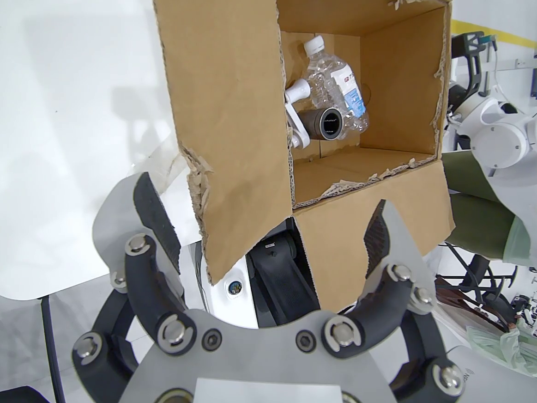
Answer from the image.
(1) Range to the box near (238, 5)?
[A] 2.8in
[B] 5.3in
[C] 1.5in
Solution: B
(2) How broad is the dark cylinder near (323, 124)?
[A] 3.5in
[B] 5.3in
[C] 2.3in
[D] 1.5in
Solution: C
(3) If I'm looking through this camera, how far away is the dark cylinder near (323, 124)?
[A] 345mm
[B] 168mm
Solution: A
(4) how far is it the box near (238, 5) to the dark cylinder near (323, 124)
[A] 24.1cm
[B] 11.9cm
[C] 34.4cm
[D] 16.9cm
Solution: A
